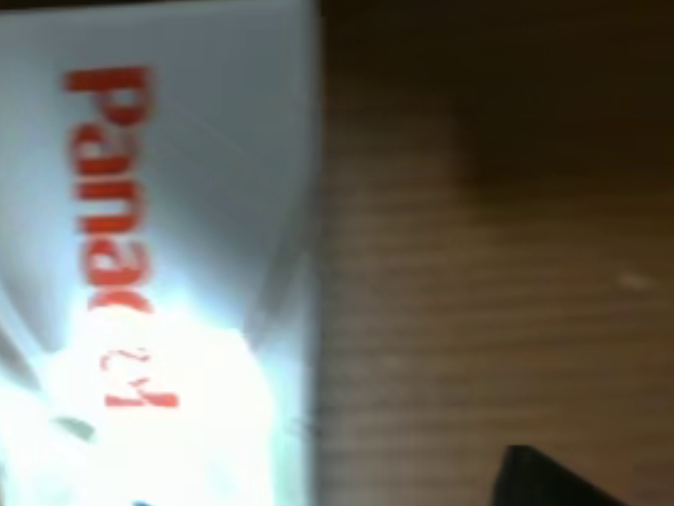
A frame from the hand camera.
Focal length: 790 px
Given 2.8 inches, is pixel (541,220) nearer the camera than that?
No

Need depth of pixel (205,188) from the camera. Round it.
About 4 inches

I want to know how far pixel (193,356) is from the camera. Round it.
About 4 inches

Looking at this photo, what's the depth of pixel (337,470)? Round it.
About 6 inches

I need the actual distance from pixel (193,356) to pixel (13,71), not the on-screen one. Round it.
About 2 inches

From where the camera is, is pixel (334,317) the more distant one compared to pixel (13,71)?
Yes

Let me know whether pixel (349,414) is farther from the camera than 10 inches.
No

Any idea how far pixel (205,188) is from pixel (334,317)? Round it.
About 2 inches

